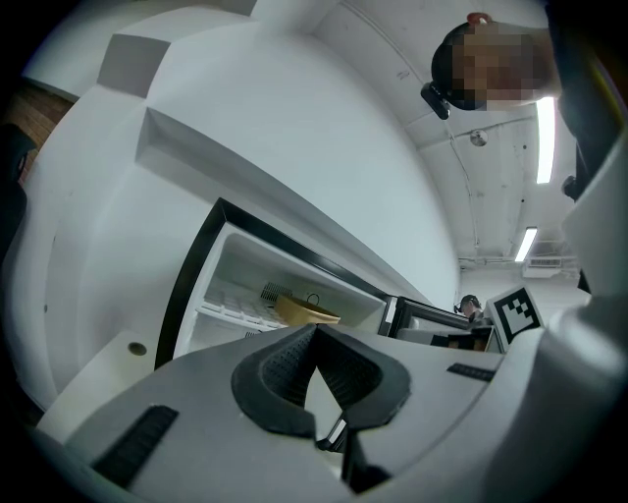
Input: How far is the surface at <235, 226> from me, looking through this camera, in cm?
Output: 16.5cm
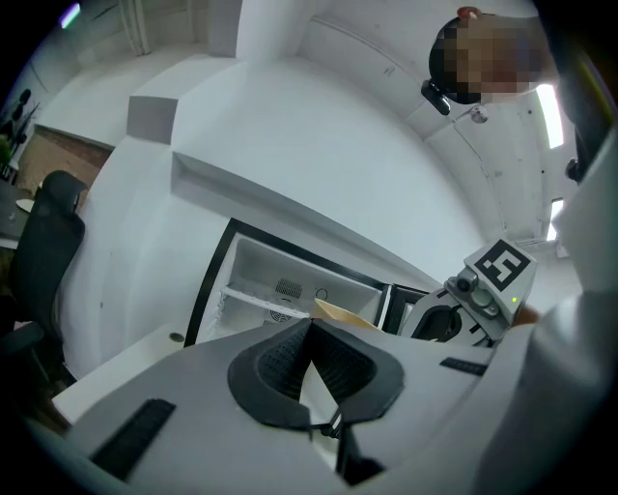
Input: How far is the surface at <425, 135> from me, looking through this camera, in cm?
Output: 120.2cm
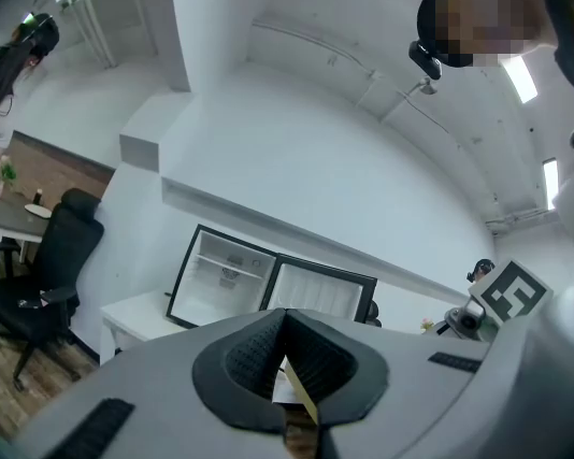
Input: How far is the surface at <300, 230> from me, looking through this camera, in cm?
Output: 117.0cm
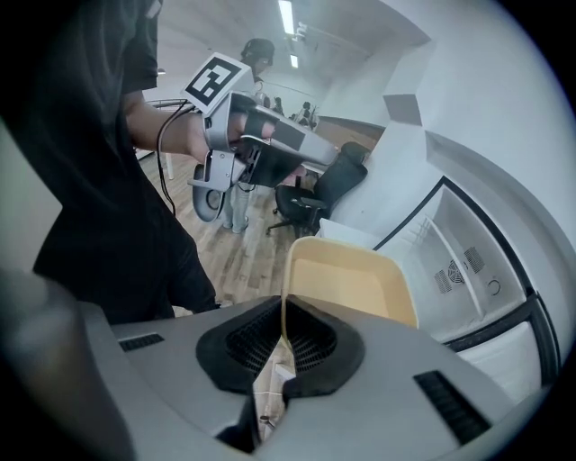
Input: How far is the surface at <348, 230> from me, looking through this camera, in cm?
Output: 74.0cm
